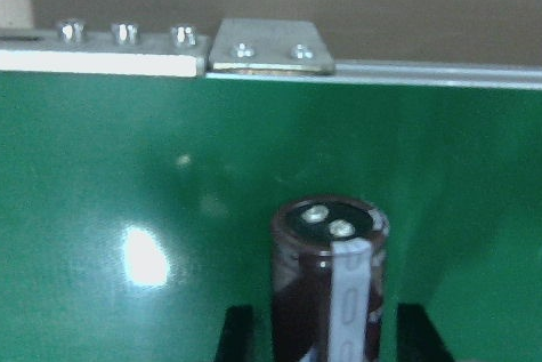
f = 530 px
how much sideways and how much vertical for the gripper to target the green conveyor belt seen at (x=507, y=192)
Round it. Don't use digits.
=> Right by five centimetres, then up by four centimetres
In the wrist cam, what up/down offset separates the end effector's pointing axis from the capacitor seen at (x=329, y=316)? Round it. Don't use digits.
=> Up by two centimetres
